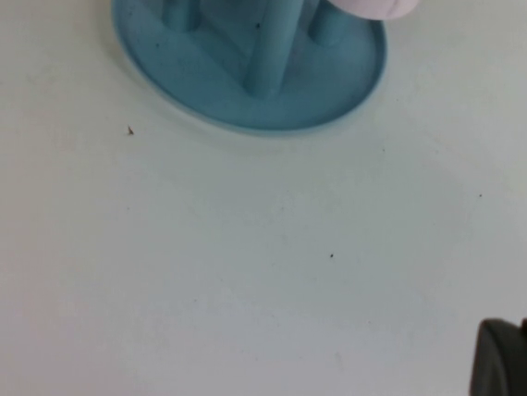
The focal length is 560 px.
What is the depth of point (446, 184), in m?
0.376
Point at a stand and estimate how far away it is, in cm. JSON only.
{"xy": [232, 101], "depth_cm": 35.8}
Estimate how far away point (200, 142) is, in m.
0.342
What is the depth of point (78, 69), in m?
0.342
